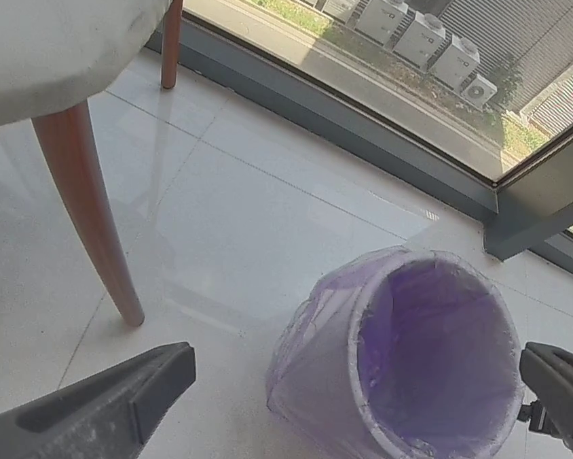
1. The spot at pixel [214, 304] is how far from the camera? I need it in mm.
516 millimeters
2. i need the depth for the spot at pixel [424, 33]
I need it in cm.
52.8 centimeters
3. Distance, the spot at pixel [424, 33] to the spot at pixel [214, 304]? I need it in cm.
56.3 centimeters
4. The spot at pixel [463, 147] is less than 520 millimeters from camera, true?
no
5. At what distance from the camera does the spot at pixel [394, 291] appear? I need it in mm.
405 millimeters
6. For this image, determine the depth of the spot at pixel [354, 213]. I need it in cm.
65.6 centimeters
